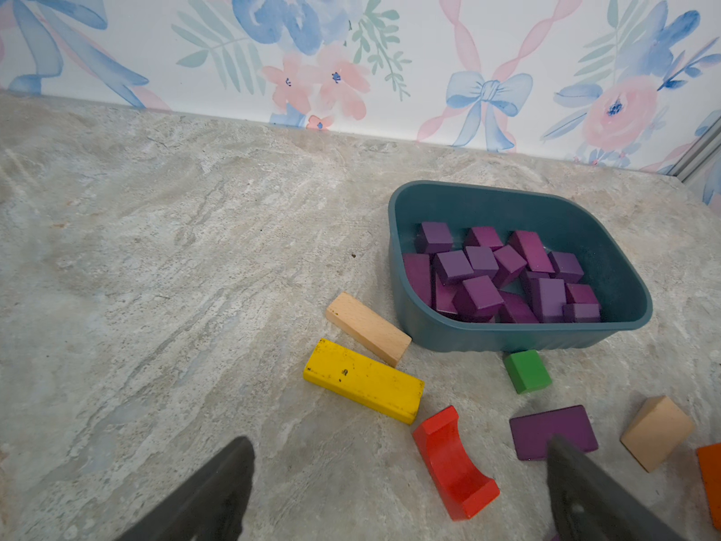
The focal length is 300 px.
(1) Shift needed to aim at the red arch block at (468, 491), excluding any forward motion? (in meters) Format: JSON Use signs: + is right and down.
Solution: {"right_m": 0.043, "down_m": 0.114}
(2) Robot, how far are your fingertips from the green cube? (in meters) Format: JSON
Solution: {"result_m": 0.205}
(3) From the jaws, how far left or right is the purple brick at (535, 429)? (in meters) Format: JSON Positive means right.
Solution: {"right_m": 0.103}
